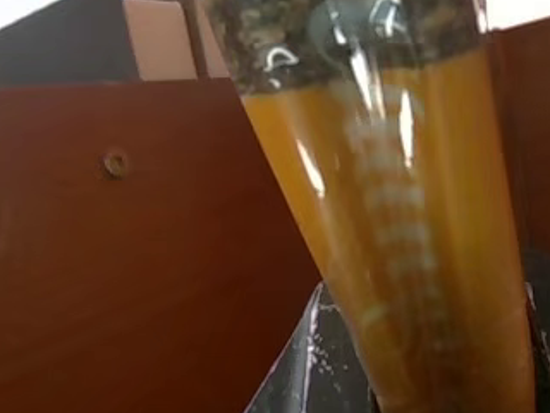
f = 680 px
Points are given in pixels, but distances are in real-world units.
**need distance pixel (451, 324) to pixel (353, 398)**
1.2 centimetres

**For the log: distance between pixel (346, 288) and pixel (421, 388)?**
1.1 centimetres

**Tell me the distance from the camera to pixel (519, 310).**
5.8 centimetres

**camera to pixel (353, 398) distance pls**
6.0 centimetres

**Quick one: depth of pixel (421, 388)?**
5.8 centimetres

**So how far is pixel (281, 401) from pixel (519, 310)?**
2.3 centimetres

**Pixel (451, 324) — depth?**
5.6 centimetres

